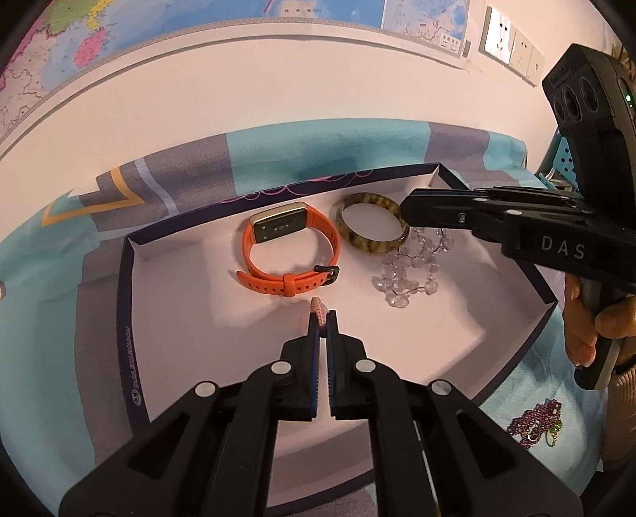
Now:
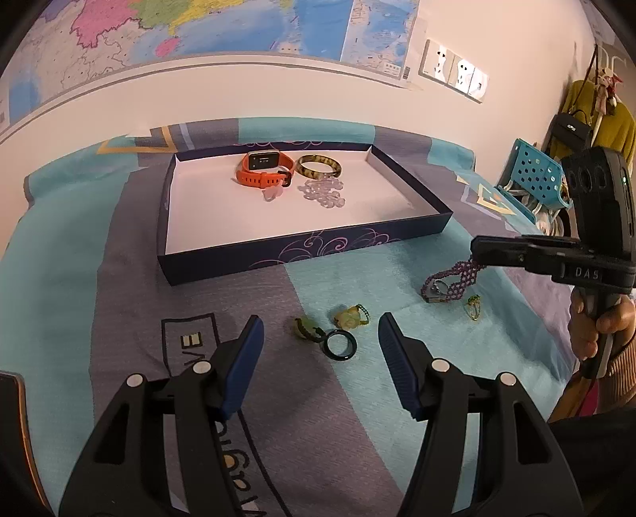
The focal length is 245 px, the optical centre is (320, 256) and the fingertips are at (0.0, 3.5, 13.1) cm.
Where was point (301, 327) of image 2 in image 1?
out of view
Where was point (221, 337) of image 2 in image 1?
out of view
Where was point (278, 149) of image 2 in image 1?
[301, 196]
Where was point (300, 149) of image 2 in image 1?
[337, 188]
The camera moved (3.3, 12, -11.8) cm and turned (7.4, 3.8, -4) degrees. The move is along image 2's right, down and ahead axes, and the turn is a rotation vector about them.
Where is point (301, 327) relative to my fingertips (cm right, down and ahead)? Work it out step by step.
Same point in image 1: out of view, so can't triangulate
Depth ≈ 15.3 cm
Right of the camera ≈ -1.2 cm
Down from the camera ≈ 4.6 cm
Offset = (right, down, depth) − fingertips = (-1.2, 4.6, 15.3) − (0.0, 3.5, 13.1) = (-1.2, 1.1, 2.2) cm
If I closed now, would that point be between the fingertips? no
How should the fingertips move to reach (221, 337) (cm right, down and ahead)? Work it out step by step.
Same point in image 1: out of view, so can't triangulate
Depth ≈ 14.4 cm
Right of the camera ≈ -6.4 cm
Down from the camera ≈ 5.3 cm
Offset = (right, down, depth) − fingertips = (-6.4, 5.3, 14.4) − (0.0, 3.5, 13.1) = (-6.4, 1.8, 1.3) cm
If I closed now, would that point be between the fingertips? no
